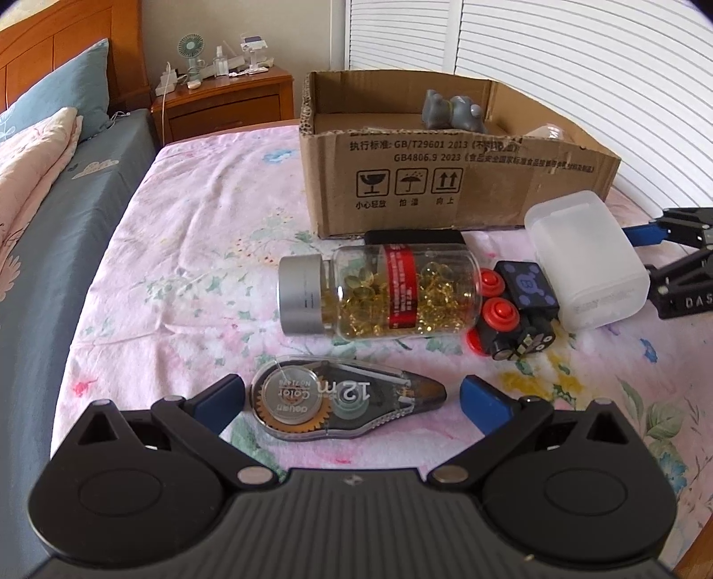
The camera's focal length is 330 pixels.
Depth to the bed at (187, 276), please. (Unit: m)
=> 0.20 meters
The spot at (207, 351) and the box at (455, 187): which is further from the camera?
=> The box at (455, 187)
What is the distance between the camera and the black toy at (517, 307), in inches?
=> 6 inches
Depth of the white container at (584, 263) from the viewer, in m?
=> 0.16 meters
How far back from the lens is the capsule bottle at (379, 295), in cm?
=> 14 centimeters
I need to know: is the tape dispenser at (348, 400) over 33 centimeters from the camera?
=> No
